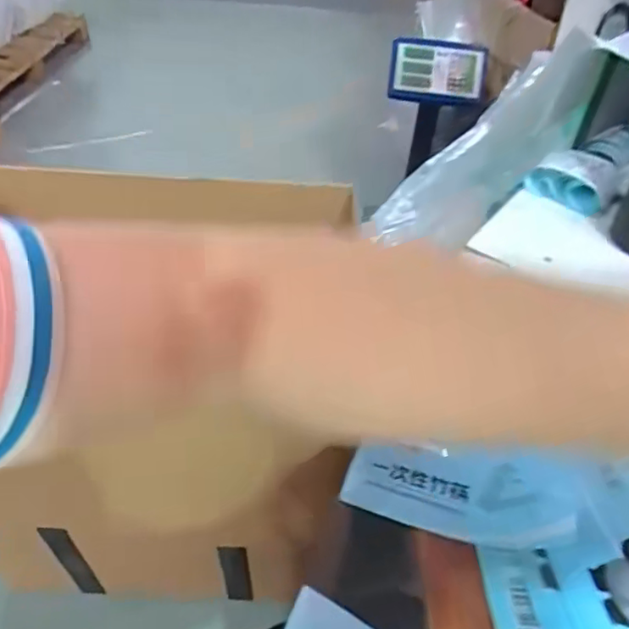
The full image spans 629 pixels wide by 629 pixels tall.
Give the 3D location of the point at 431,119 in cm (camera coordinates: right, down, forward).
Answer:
(31.3, -51.9, 149.7)

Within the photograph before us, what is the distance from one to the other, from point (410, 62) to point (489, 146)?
70.1 centimetres

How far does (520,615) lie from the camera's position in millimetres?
437

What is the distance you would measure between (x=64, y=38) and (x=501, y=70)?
6.031ft

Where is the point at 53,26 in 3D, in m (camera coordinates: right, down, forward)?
(-1.062, -1.172, 2.287)

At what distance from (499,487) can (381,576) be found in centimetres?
32.2

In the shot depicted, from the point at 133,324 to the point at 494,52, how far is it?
4.666ft

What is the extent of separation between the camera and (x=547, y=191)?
0.65 metres

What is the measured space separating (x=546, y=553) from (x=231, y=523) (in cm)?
41.4

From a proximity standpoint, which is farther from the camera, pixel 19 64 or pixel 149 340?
pixel 19 64

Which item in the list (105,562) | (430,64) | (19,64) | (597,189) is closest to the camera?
(597,189)

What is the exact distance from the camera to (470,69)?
1.41 metres

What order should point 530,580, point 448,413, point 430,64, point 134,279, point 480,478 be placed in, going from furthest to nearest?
point 430,64 → point 480,478 → point 530,580 → point 134,279 → point 448,413

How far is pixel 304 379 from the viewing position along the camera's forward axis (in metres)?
0.19

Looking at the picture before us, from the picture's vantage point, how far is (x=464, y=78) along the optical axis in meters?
1.42

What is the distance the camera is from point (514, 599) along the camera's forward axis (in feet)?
1.46

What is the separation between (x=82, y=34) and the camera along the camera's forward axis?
7.647ft

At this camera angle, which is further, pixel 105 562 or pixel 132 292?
pixel 105 562

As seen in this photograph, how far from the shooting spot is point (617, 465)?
50.6 cm

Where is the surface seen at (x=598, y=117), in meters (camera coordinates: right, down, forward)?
(0.332, -0.231, 0.658)

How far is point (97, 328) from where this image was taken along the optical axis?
23.9 cm

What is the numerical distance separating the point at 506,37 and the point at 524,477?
1208 millimetres

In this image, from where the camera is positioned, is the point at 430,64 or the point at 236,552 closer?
the point at 236,552
